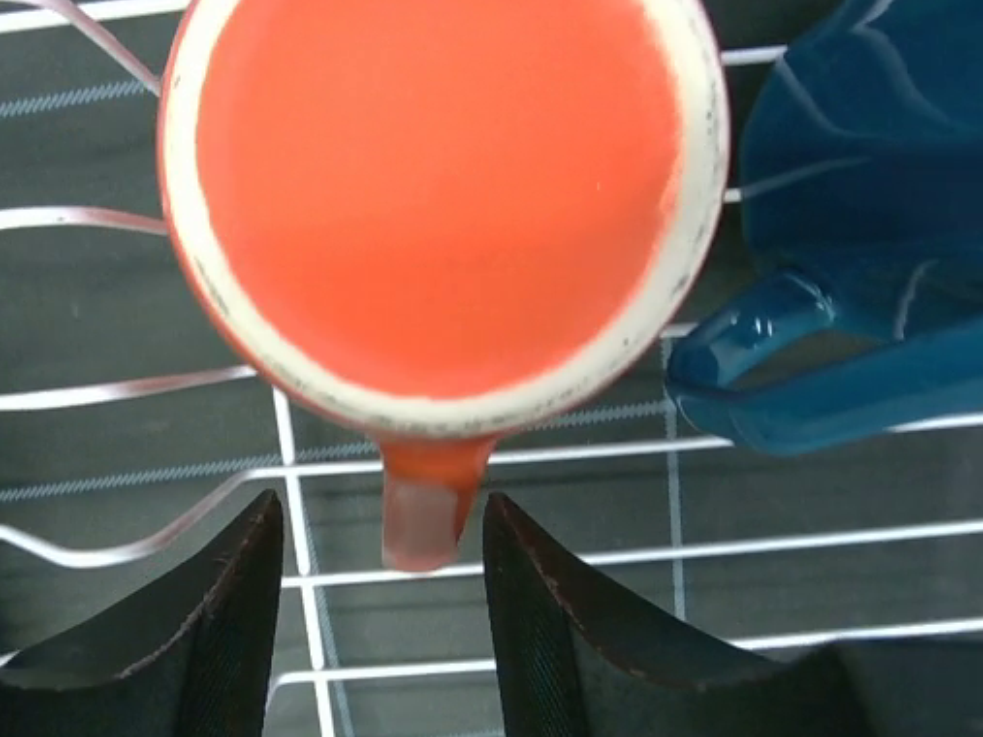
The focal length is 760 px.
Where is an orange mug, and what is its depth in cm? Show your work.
Location: (444, 169)
Edge pixels: (183, 263), (698, 263)
Size in the image = 698 − 183 = 515 px
Actual size ≈ 5.5 cm
Distance from the camera = focal length × actual size ÷ size in the image = 760 × 5.5 ÷ 515 = 8.1 cm
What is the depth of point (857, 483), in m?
0.22
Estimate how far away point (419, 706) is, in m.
0.24
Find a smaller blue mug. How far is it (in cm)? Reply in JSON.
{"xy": [881, 132], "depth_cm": 13.0}
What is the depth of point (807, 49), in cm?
15.8
